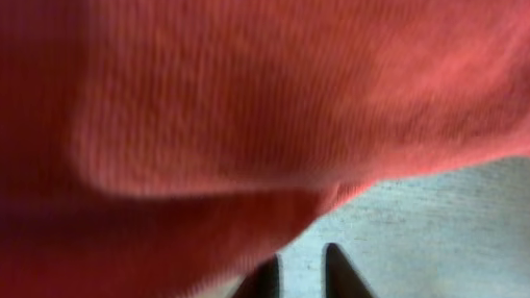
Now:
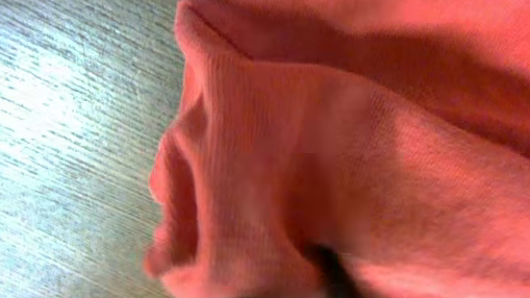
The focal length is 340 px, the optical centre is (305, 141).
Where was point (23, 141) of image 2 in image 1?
out of view
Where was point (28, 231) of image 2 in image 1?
out of view
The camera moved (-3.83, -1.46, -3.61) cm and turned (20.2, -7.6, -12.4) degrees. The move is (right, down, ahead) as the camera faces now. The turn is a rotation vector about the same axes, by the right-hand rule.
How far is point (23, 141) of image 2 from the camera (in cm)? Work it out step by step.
Same point in image 1: out of view, so can't triangulate
Estimated depth ≈ 12.2 cm
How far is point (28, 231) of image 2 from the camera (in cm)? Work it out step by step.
Same point in image 1: out of view, so can't triangulate
Estimated depth ≈ 13.8 cm
